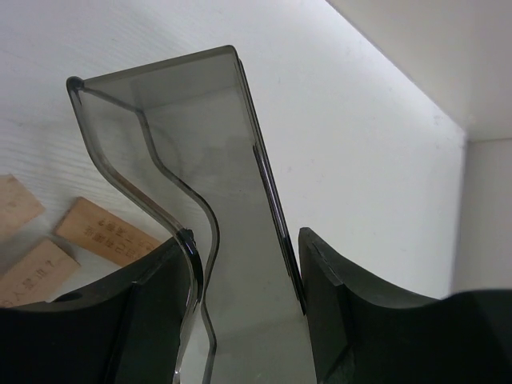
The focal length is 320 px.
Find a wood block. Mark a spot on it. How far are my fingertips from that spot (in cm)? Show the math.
Where the fingertips would meet: at (246, 235), depth ≈ 14.9 cm
Wood block: at (88, 226), depth ≈ 18.0 cm
Forward = object depth - fingertip depth = 18.0 - 14.9 = 3.1 cm
Right of the fingertips ≈ -9.2 cm
Down from the fingertips ≈ -0.1 cm
Straight-line distance = √(forward² + right² + down²) = √(3.1² + (-9.2)² + (-0.1)²) = 9.7 cm
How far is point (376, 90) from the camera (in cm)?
36.4
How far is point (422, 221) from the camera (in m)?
0.429
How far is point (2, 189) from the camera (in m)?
0.166
